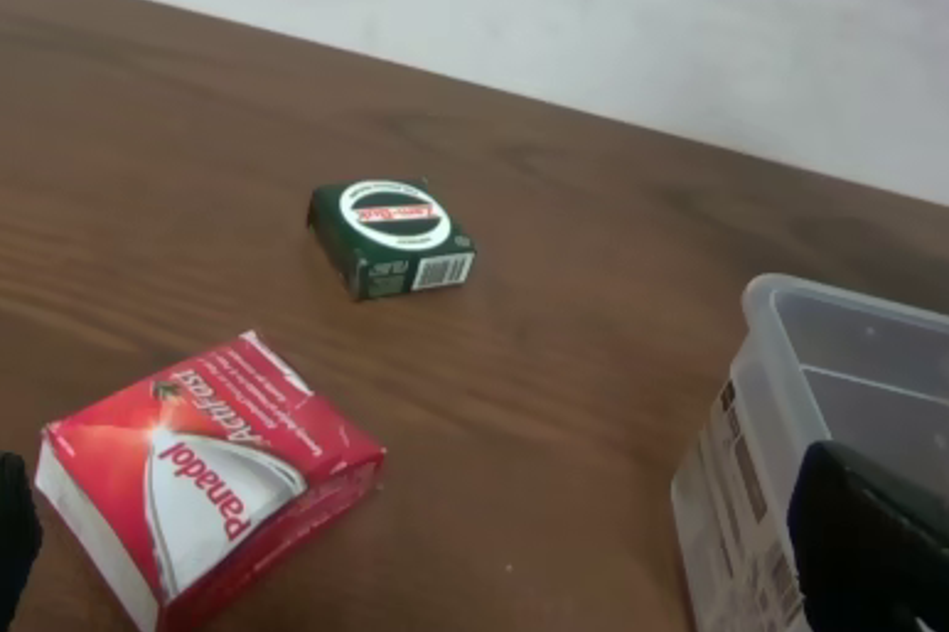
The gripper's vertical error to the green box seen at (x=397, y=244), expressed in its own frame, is 4 inches down.
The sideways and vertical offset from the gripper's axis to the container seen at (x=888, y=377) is 7 inches right and 5 inches down.
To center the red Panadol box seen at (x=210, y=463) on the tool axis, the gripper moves 2 inches left and 4 inches down.
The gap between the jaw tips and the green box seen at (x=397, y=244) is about 11 inches.
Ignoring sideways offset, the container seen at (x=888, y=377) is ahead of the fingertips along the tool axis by 7 inches.
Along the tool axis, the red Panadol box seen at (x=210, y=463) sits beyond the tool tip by 4 inches.
